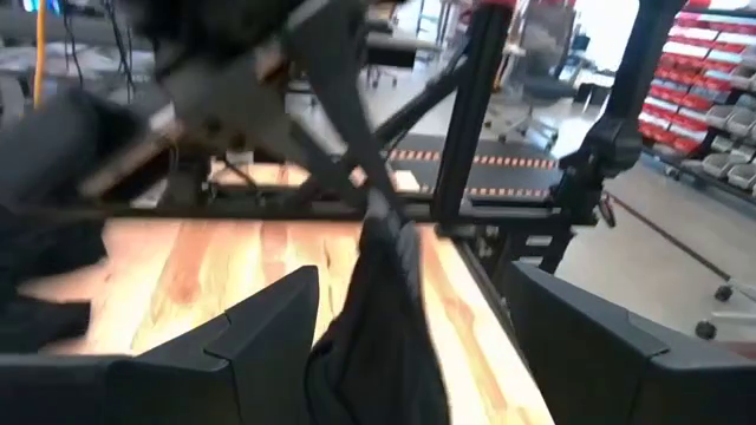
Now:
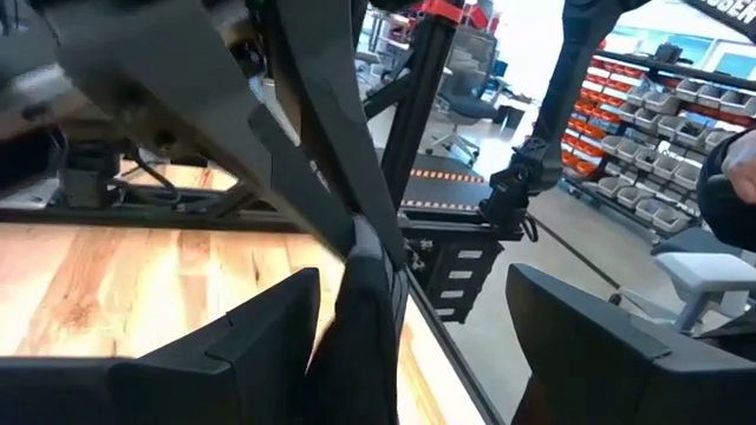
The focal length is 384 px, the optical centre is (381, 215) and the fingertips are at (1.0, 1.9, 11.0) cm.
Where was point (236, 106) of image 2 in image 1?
[280, 124]
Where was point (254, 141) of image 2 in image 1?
[297, 150]
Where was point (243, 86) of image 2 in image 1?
[280, 111]
